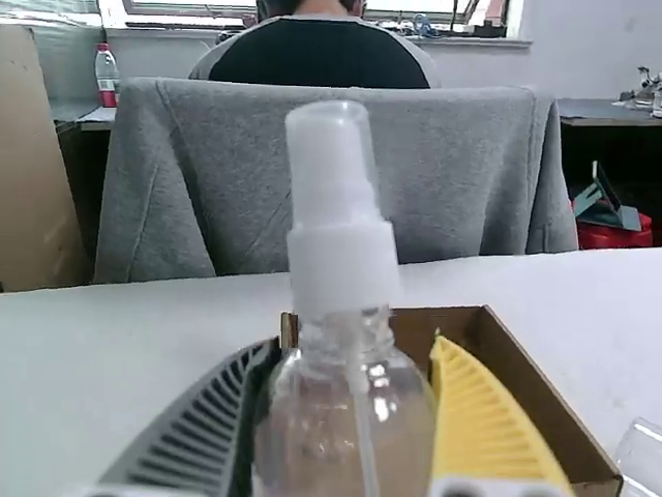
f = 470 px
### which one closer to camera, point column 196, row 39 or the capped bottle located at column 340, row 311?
capped bottle located at column 340, row 311

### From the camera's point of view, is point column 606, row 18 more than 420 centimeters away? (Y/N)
N.

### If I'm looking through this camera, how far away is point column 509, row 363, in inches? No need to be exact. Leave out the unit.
13

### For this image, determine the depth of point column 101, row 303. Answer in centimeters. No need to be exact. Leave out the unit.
47

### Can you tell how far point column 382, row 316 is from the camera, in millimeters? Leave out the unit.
96

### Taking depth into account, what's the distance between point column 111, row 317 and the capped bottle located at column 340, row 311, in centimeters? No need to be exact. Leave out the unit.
41

